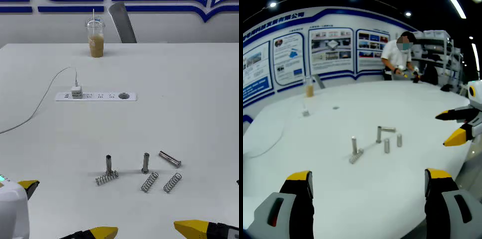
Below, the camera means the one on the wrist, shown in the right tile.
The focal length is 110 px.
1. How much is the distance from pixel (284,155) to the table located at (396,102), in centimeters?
I'd say 64.9 cm.
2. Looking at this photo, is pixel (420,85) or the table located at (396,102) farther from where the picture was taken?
Pixel (420,85) is farther.
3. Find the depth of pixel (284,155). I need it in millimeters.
Close to 271 mm.
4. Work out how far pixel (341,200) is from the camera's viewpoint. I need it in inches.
Close to 6.8 in.
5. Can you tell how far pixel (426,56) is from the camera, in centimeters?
Close to 173.9 cm.
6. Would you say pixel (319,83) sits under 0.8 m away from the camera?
No.
